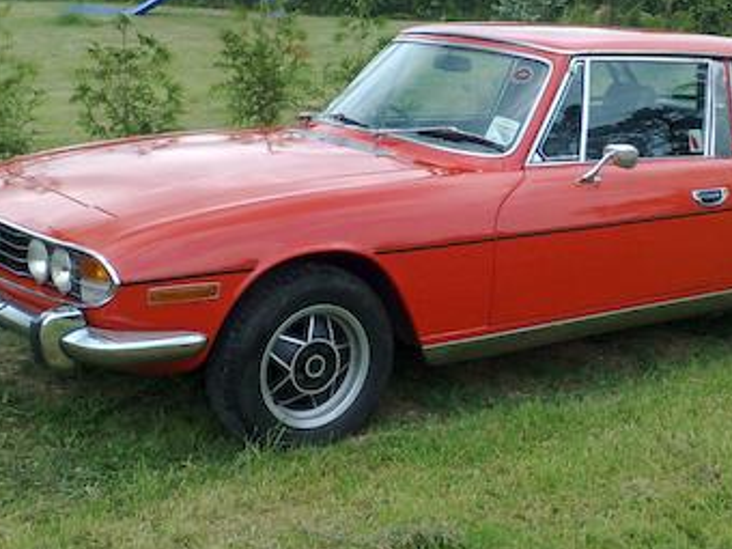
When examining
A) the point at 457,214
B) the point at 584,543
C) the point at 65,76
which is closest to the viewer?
the point at 584,543

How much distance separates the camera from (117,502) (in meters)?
3.95

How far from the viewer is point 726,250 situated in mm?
5213

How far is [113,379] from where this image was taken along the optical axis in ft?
16.2

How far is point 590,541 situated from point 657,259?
168cm

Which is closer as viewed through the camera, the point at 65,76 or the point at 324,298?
the point at 324,298

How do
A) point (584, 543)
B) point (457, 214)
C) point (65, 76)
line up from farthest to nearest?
point (65, 76)
point (457, 214)
point (584, 543)

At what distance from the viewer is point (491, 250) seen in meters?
4.52

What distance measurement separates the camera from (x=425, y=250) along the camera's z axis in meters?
4.37

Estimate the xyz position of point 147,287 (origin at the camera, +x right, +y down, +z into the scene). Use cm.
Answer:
(-70, 4, 392)

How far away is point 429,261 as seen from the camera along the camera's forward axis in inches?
173

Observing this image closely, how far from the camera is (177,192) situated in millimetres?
4277

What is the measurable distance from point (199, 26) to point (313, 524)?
20260 mm

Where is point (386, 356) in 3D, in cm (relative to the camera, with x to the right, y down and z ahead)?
(8, 30, 442)

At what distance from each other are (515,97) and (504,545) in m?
2.04

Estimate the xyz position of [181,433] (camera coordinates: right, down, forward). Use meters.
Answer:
(-0.66, 0.58, 4.45)

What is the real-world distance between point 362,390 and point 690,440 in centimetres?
122

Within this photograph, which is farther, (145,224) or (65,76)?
(65,76)

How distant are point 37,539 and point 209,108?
8697 mm

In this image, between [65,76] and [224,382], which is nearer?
[224,382]

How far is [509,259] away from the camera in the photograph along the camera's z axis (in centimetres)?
456

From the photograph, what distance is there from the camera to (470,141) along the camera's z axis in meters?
4.91

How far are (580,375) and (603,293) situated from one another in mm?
572
